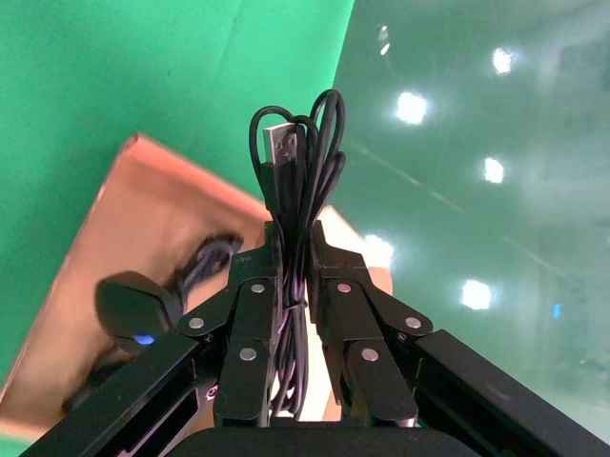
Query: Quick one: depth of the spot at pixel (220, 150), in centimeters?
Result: 43.9 centimeters or so.
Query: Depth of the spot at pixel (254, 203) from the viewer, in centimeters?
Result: Roughly 39.9 centimeters.
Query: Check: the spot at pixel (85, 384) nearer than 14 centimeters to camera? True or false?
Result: false
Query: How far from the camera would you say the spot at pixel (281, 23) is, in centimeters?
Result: Estimated at 50.2 centimeters.
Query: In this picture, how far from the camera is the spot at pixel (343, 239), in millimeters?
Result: 511 millimeters.
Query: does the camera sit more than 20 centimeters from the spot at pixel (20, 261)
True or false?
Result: true
